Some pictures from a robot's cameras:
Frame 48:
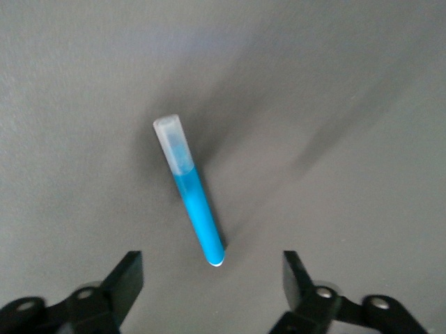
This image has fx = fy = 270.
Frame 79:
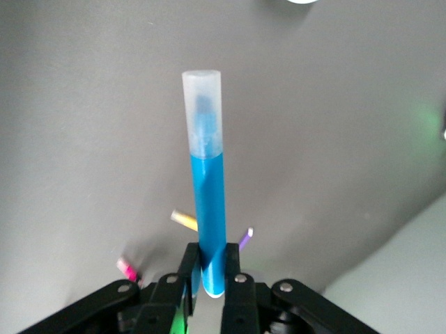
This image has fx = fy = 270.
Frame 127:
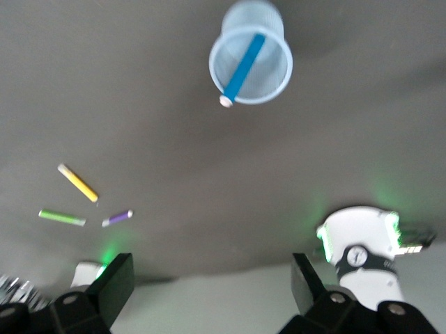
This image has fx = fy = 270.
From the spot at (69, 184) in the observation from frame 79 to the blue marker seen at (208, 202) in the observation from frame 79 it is 0.530 meters.
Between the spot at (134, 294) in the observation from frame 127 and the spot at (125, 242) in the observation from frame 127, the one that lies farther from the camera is the spot at (134, 294) in the observation from frame 127.
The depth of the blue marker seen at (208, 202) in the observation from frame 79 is 0.132 meters.
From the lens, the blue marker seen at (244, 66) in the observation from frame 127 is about 0.321 meters away.
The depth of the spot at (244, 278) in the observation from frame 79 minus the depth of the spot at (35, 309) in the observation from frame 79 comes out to -0.723 meters.
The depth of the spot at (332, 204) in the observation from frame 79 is 0.711 meters.
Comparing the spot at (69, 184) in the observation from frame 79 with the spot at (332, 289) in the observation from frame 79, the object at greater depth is the spot at (332, 289) in the observation from frame 79.
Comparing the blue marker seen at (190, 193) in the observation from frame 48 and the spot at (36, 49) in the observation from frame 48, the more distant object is the blue marker seen at (190, 193) in the observation from frame 48.
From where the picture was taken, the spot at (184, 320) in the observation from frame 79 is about 0.119 meters away.
